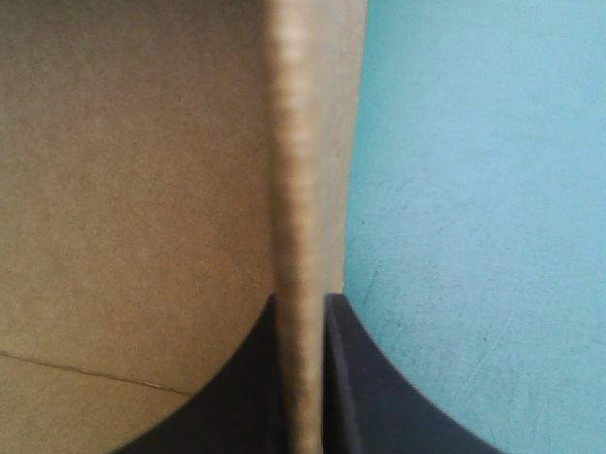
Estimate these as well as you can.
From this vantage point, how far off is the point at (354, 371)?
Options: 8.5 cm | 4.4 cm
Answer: 8.5 cm
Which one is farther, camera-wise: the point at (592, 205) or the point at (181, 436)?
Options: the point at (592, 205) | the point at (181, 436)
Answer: the point at (592, 205)
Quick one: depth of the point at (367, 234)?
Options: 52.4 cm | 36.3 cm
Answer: 36.3 cm
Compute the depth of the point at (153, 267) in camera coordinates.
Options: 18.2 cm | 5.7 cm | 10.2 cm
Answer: 18.2 cm
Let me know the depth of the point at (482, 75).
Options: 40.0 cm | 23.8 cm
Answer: 40.0 cm
